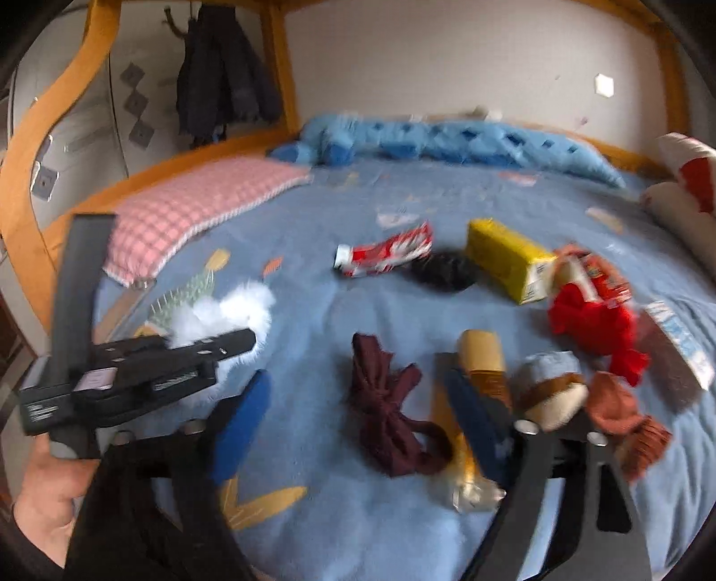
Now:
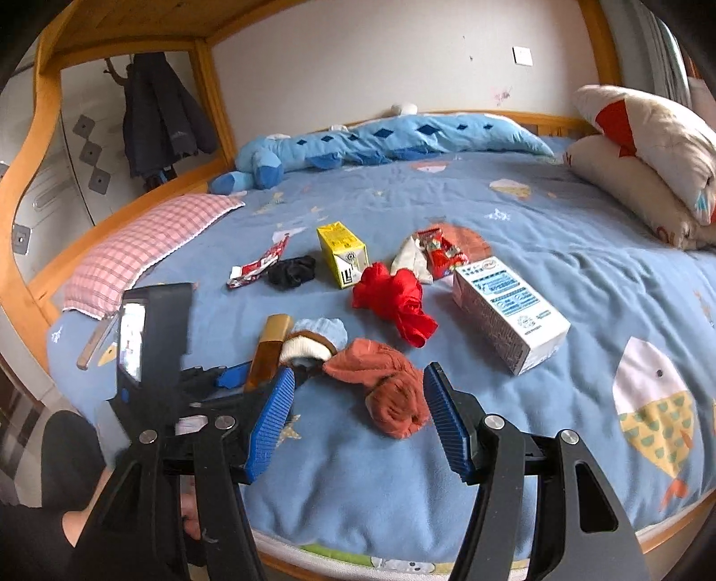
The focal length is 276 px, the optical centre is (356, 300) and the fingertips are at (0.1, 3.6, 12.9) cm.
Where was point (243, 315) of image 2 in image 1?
[389, 317]
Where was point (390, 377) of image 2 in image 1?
[644, 425]
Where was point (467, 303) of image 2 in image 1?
[650, 342]
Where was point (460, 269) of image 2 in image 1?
[647, 307]
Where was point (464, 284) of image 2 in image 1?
[651, 324]
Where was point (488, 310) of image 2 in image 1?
[674, 353]
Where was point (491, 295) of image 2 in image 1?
[674, 339]
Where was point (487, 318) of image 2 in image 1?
[668, 360]
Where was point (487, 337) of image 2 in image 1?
[663, 378]
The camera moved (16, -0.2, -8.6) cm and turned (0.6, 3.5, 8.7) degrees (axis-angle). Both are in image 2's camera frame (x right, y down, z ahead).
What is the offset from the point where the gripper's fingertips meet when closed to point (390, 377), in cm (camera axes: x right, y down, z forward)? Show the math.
In image 1: (644, 425)
Lens distortion: too large to triangulate
Depth by eye ≈ 18.2 cm
Right of the camera ≈ 2.4 cm
Down from the camera ≈ 5.3 cm
Offset = (right, down, depth) − fingertips = (2.4, 5.3, 18.2) − (0.1, 3.6, 12.9) = (2.3, 1.7, 5.3) cm
If I closed now, would that point be between the fingertips? no
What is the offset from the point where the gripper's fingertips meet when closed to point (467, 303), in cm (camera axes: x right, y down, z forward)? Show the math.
In image 1: (650, 342)
Lens distortion: too large to triangulate
Depth by eye ≈ 23.8 cm
Right of the camera ≈ 10.2 cm
Down from the camera ≈ 0.3 cm
Offset = (right, down, depth) − fingertips = (10.2, 0.3, 23.8) − (0.1, 3.6, 12.9) = (10.1, -3.3, 10.9) cm
If I closed now, would that point be between the fingertips? no
